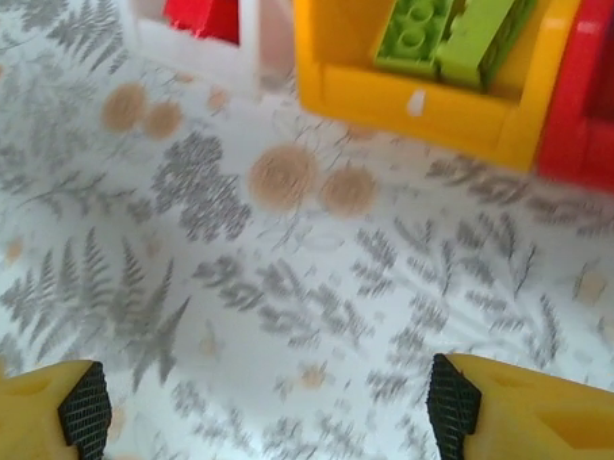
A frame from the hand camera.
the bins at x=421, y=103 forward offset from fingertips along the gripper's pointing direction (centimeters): 16.5
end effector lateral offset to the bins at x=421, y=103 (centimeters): right: 7.3
